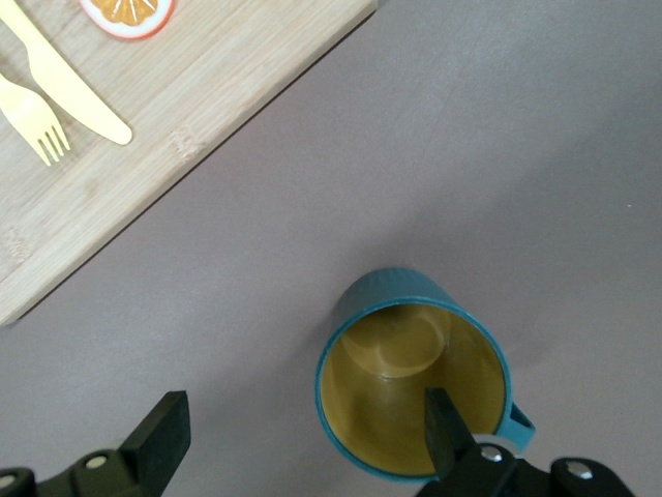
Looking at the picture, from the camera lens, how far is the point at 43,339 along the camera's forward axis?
0.280 meters

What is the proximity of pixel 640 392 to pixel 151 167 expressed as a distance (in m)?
0.338

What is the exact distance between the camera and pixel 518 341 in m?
0.255

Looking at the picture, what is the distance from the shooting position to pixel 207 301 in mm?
268

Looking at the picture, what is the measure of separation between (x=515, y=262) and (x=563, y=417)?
10.8cm

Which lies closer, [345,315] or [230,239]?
[345,315]

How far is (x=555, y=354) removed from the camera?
25.4cm

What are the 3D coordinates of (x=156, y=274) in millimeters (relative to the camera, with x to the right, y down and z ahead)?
(-119, 17, 268)

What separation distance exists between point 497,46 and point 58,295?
32.8cm

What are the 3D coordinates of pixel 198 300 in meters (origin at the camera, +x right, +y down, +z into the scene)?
(-0.091, 0.034, 0.268)

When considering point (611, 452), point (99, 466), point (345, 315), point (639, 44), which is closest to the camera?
point (99, 466)

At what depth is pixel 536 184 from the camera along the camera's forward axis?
243mm

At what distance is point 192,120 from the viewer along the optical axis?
0.238 meters

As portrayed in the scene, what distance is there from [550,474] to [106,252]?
0.895ft

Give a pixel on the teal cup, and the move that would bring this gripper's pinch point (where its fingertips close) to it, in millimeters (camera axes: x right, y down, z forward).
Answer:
[414,389], offset (60, 26, 81)

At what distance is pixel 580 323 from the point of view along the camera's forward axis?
250mm

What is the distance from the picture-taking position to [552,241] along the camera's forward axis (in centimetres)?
24.6

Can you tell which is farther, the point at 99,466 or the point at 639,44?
the point at 639,44
